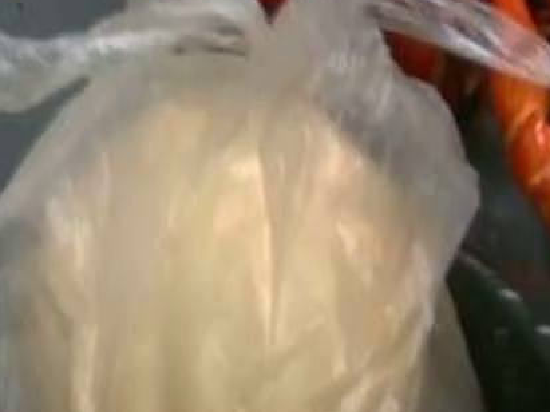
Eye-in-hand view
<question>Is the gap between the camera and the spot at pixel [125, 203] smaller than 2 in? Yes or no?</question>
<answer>No.</answer>
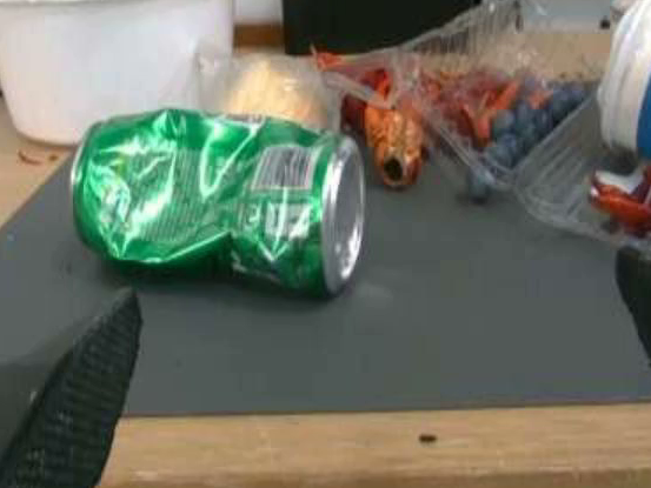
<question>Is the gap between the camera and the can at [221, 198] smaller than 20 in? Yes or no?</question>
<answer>Yes.</answer>
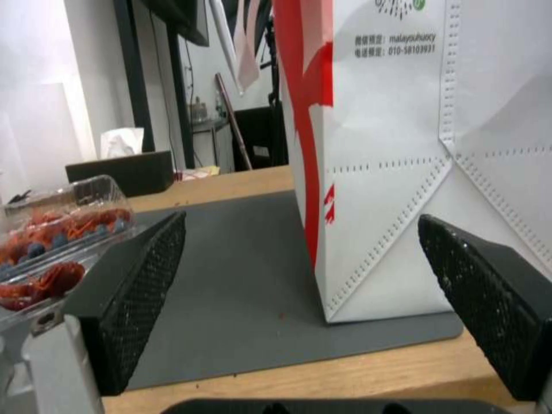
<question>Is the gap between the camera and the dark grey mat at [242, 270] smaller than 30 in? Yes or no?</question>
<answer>Yes.</answer>
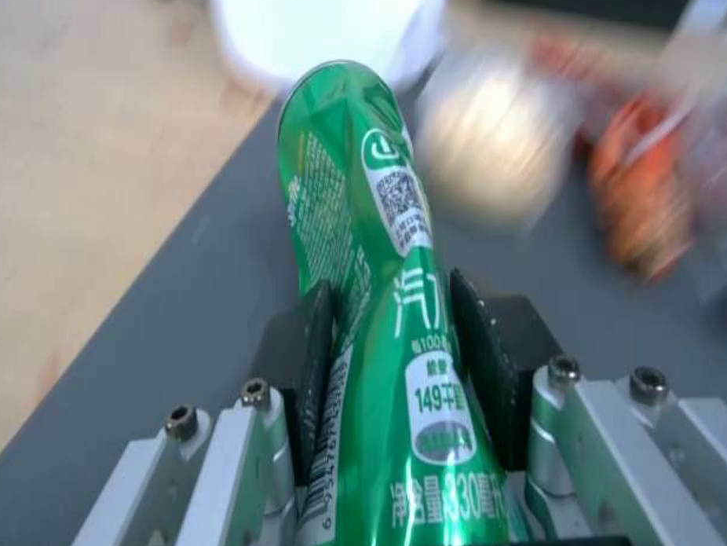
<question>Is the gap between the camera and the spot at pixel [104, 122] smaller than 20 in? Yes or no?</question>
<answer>Yes.</answer>
